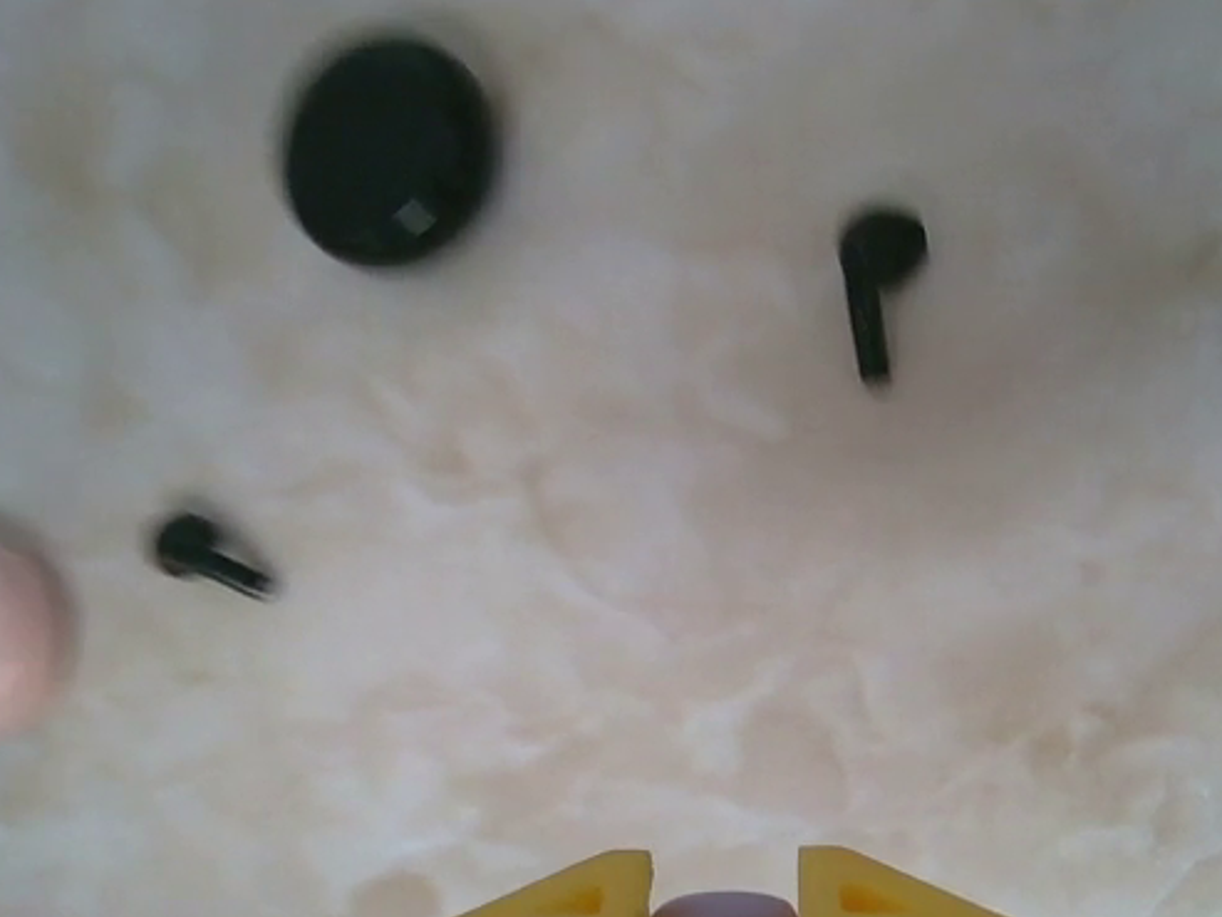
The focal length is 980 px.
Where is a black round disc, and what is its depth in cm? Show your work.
Pixel: (390, 152)
Edges: (391, 38), (391, 263)
Span in pixels = 263 − 38 = 225 px
Physical span ≈ 4.5 cm
Distance = focal length × physical span ÷ span in pixels = 980 × 4.5 ÷ 225 = 19.6 cm
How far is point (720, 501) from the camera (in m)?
0.20
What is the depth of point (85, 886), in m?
0.25
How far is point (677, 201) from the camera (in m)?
0.20
